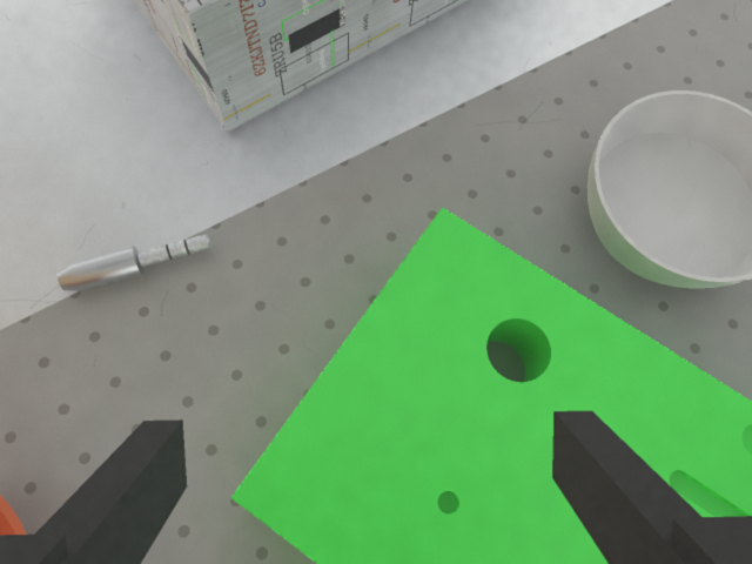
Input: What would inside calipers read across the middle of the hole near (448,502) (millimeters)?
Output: 7 mm
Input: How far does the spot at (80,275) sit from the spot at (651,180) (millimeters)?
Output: 248 mm
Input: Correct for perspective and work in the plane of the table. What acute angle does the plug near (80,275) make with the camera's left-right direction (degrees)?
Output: 18°
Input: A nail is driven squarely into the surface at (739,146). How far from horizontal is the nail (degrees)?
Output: 16°
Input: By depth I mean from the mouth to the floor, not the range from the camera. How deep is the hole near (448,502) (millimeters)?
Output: 4 mm
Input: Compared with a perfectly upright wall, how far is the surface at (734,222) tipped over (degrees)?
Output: 90°
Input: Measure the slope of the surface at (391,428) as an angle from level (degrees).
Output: 0°
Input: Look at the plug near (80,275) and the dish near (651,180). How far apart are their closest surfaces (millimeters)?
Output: 160 mm
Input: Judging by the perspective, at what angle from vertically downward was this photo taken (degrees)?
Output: 19°
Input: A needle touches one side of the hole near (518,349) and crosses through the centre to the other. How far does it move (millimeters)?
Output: 23 mm
